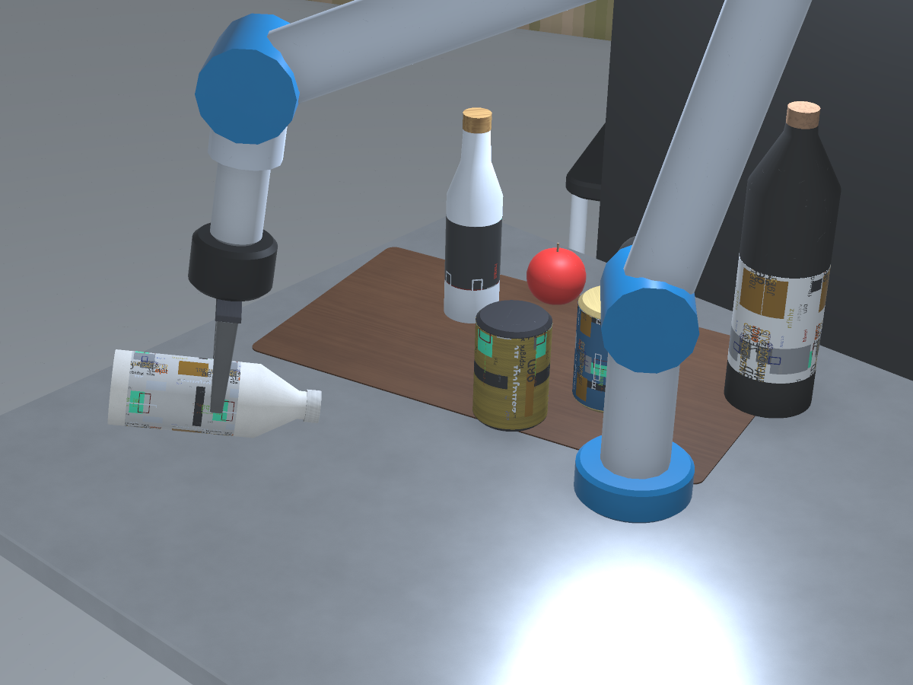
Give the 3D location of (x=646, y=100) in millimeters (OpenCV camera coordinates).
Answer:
(249, -317, 2306)

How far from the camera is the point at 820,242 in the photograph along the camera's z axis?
5.436ft

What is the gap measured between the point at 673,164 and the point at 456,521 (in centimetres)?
37.8

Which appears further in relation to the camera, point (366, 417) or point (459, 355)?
point (459, 355)

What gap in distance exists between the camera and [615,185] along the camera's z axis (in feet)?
7.846

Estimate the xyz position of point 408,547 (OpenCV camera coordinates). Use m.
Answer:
(-0.042, 0.179, 1.537)

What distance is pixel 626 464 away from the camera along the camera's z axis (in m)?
1.570

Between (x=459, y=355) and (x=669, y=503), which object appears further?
(x=459, y=355)

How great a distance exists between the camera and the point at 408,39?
4.597 ft

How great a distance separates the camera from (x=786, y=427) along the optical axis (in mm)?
1730

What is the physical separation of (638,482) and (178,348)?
21.37 inches

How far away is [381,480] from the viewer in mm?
1629

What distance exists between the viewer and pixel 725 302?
7.661ft

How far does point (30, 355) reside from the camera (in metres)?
3.281

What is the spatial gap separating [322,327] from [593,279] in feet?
1.077

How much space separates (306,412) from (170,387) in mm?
126

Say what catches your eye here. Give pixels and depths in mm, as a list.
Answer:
- bottle (473, 224): 1845 mm

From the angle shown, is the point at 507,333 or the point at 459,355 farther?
the point at 459,355
